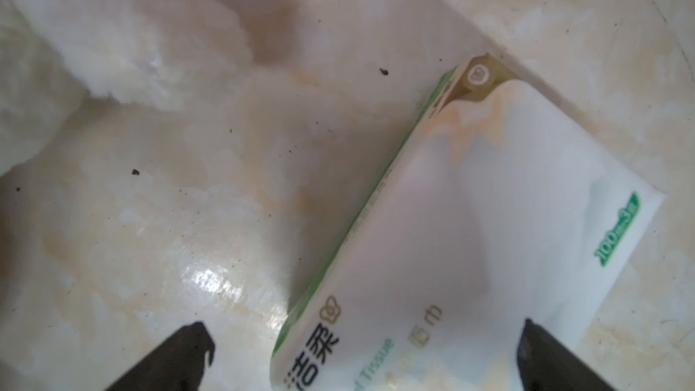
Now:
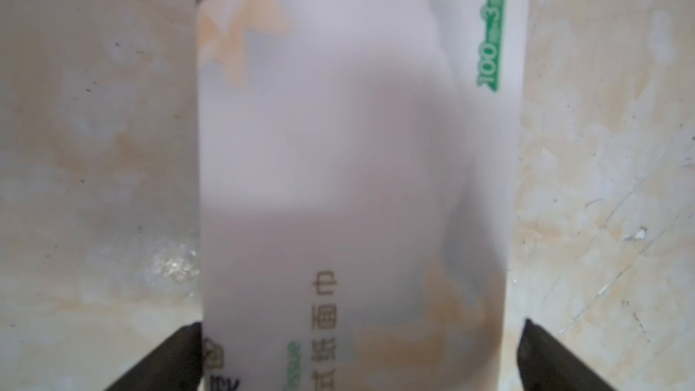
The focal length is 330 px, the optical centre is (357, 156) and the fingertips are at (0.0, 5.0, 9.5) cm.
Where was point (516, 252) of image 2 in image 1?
[592, 350]
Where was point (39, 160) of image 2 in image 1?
[245, 195]
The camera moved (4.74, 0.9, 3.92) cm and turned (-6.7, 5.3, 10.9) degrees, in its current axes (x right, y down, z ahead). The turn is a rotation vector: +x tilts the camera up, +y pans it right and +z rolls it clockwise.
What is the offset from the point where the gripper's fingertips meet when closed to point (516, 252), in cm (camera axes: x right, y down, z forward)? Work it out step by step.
Match in image 1: (592, 350)
Lens distortion: small
With the camera's turn undone = (592, 350) rotated by (6.7, -5.3, -10.9) degrees = (564, 253)
Shift in x = 564 - 516 = 48 px
Pixels from centre = 564 - 357 = 207 px
Depth = (focal length × move right - pixels from centre × move ahead) / shift = (330 × 4.74 - 207 × 3.92) / 48 = (1564.2 - 811.44) / 48 = 752.76 / 48 = 15.7 cm
Right of the camera ≈ 7.5 cm
Down from the camera ≈ 4.2 cm
Offset = (right, down, depth) - fingertips = (7.5, 4.2, 15.7) - (0.0, 5.0, 9.5) = (7.5, -0.8, 6.2) cm
Between the fingers? no
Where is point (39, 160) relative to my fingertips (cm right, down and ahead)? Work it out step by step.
Match in image 1: (245, 195)
Lens distortion: small
With the camera's turn undone = (245, 195) rotated by (6.7, -5.3, -10.9) degrees = (217, 181)
Shift in x = 217 - 39 = 178 px
Pixels from centre = 217 - 357 = -140 px
Depth = (focal length × move right - pixels from centre × move ahead) / shift = (330 × 4.74 - (-140) × 3.92) / 178 = (1564.2 - (-548.8)) / 178 = 2113 / 178 = 11.9 cm
Right of the camera = (x - centre x) × depth / focal length = (39 - 357) × 11.9 / 330 = -11.5 cm
Down from the camera = (y - centre y) × depth / focal length = (160 - 156) × 11.9 / 330 = 0.1 cm
Offset = (right, down, depth) - fingertips = (-11.5, 0.1, 11.9) - (0.0, 5.0, 9.5) = (-11.5, -4.9, 2.4) cm
Between the fingers? no
